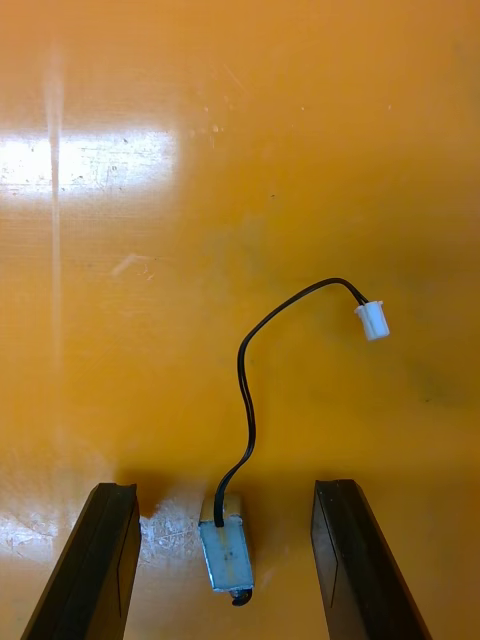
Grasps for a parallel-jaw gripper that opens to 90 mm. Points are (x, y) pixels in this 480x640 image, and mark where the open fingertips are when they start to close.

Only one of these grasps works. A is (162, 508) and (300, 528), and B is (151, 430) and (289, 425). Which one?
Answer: A

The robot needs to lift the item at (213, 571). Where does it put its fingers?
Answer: [[163, 528], [295, 522]]

